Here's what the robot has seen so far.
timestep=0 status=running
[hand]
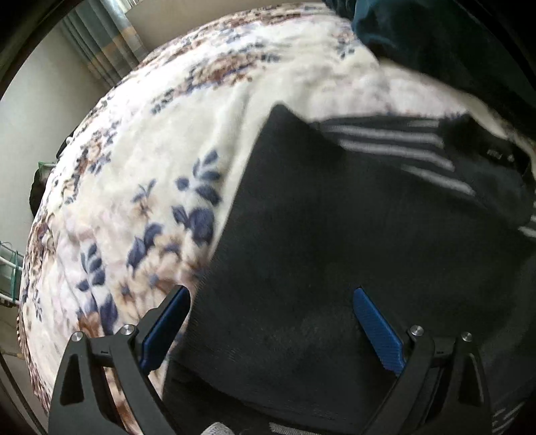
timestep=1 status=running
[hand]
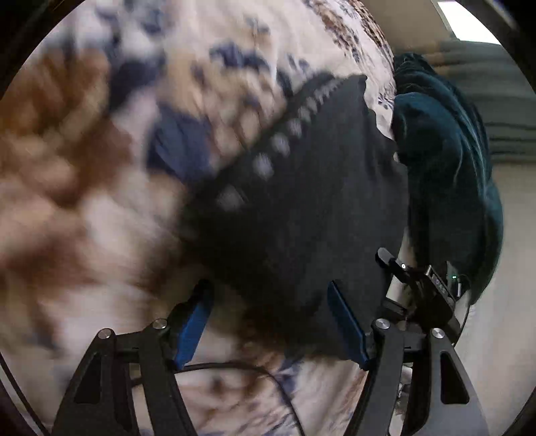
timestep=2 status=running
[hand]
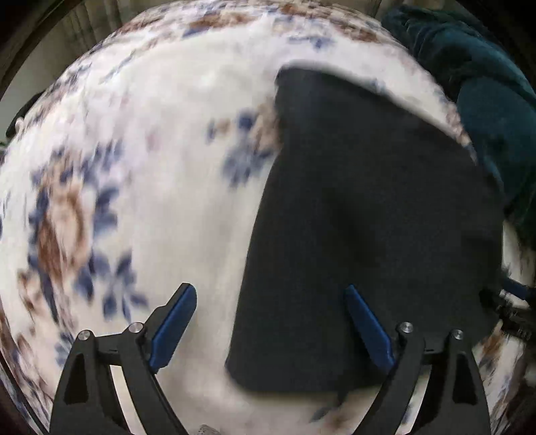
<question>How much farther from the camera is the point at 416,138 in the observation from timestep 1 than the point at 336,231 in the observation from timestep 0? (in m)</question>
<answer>0.211 m.</answer>
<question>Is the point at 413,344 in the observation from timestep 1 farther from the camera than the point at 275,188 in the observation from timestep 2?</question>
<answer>No.</answer>
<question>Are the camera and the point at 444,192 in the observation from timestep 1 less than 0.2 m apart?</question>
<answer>No.</answer>
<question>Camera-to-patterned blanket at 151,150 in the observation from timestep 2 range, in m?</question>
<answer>About 0.136 m.</answer>
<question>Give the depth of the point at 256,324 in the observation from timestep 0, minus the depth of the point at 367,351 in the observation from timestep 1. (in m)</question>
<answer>0.054 m.</answer>
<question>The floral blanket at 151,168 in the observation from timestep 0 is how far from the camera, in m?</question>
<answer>About 0.211 m.</answer>
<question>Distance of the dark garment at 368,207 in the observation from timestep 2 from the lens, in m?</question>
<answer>About 0.124 m.</answer>
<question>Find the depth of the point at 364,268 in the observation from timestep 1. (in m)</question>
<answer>About 0.191 m.</answer>
